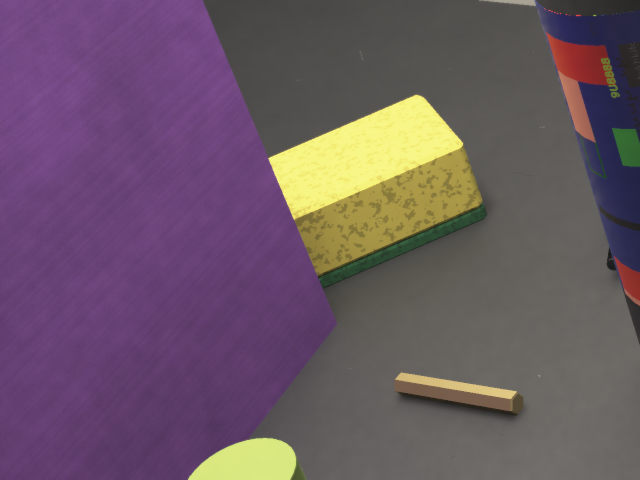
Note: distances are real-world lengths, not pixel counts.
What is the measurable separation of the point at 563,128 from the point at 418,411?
8.38 inches

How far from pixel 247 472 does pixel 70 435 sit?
0.156 meters

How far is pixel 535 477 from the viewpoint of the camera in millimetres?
502

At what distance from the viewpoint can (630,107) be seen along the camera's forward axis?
44.3 cm

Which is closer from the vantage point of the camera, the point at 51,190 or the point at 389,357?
the point at 51,190

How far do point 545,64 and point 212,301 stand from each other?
297 mm

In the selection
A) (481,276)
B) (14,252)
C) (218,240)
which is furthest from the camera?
(481,276)

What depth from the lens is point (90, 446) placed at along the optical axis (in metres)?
0.511

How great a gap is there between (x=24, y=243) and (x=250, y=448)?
150 millimetres

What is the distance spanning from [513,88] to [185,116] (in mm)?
269

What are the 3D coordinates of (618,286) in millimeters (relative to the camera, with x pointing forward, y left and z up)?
(583, -118, -18)

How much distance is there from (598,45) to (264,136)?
41.5 centimetres

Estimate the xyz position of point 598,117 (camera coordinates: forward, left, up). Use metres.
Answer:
(0.454, -0.086, 0.038)

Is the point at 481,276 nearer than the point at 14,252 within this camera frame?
No

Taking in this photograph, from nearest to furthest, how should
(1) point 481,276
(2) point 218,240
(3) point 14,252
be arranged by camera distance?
(3) point 14,252 < (2) point 218,240 < (1) point 481,276

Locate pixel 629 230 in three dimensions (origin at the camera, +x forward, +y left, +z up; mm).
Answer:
(474, -99, 3)

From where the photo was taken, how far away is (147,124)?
0.538m

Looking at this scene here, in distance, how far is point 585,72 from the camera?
0.447 metres

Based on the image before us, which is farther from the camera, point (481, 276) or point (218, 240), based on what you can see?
point (481, 276)

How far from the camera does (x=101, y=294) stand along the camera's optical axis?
0.517 meters

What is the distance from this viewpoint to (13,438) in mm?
482

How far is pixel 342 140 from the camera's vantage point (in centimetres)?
69.4

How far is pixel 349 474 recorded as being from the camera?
540 mm
